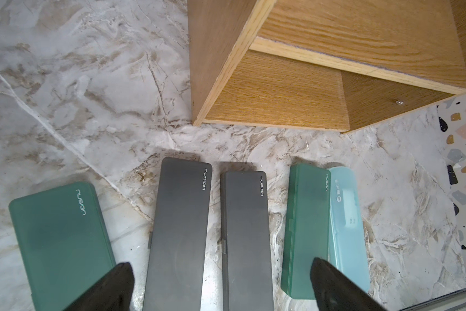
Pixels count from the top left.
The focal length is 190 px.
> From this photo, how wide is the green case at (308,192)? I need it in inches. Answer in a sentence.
From the image, the width of the green case at (308,192) is estimated at 2.9 in.
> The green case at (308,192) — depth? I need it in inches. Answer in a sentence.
In camera coordinates, the green case at (308,192) has a depth of 12.1 in.
